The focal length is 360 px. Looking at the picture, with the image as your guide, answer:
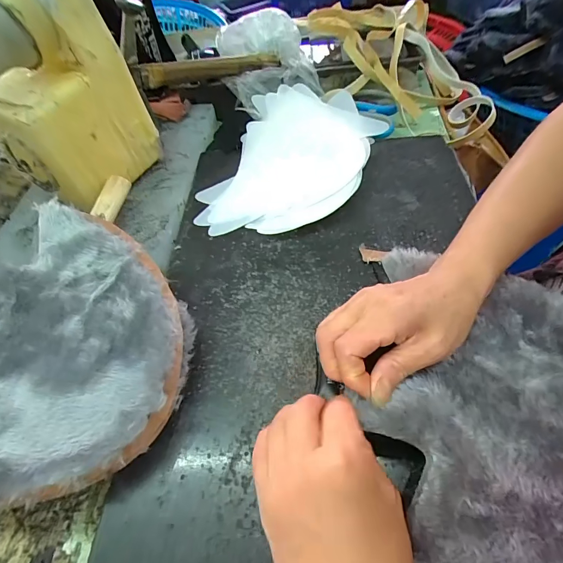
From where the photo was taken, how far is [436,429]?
0.213 meters

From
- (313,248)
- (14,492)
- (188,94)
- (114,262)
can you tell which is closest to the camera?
(14,492)

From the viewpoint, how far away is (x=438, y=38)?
1.222 metres

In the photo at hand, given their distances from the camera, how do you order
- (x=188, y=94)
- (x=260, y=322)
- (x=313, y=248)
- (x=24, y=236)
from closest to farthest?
(x=260, y=322) → (x=313, y=248) → (x=24, y=236) → (x=188, y=94)

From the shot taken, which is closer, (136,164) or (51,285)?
(51,285)

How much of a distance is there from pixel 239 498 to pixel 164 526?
0.047m

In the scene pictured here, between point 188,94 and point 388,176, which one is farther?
point 188,94

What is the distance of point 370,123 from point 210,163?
0.202 metres

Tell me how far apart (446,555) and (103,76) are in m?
0.446

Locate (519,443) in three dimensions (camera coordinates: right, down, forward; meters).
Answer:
(0.134, 0.092, 0.206)

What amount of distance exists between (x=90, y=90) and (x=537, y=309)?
429 millimetres

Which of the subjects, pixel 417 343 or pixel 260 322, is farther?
pixel 260 322

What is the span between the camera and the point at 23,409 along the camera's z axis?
0.238 meters

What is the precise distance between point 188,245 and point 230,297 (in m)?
0.082

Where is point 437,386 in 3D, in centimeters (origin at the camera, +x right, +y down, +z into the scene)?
(10.0, 6.8, 23.4)

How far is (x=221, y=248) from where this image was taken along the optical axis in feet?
1.189

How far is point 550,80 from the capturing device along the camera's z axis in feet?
2.123

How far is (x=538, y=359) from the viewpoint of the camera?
0.246 meters

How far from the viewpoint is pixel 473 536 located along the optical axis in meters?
0.178

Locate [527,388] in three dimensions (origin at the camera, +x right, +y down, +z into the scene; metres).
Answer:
(0.156, 0.068, 0.232)

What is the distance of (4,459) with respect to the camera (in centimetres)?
22.0

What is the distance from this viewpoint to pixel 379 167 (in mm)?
408

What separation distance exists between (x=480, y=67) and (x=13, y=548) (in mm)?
932
